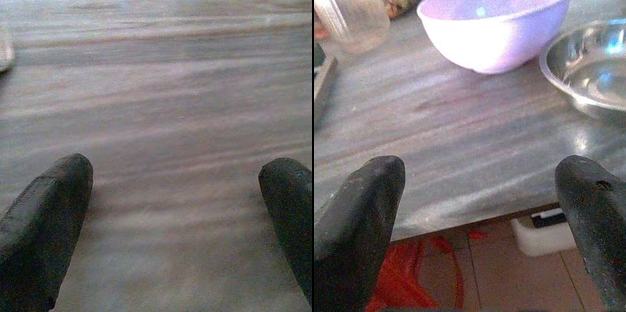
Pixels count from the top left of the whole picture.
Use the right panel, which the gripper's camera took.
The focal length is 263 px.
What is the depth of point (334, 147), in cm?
21.4
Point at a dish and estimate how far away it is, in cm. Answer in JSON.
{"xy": [616, 75], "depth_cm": 20.9}
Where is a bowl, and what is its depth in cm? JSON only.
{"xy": [491, 29], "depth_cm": 18.8}
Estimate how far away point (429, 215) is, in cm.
15.4
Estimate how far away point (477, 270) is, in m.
0.808
